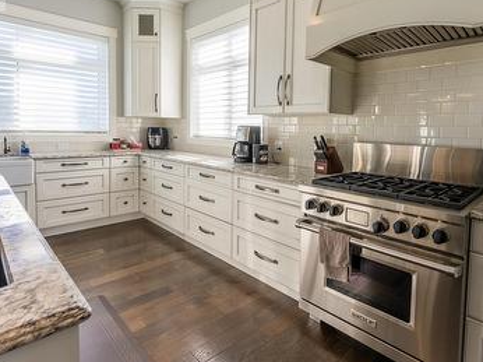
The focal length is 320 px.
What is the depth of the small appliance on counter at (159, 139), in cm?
437.3
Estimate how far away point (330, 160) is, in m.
2.34
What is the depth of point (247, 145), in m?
3.08
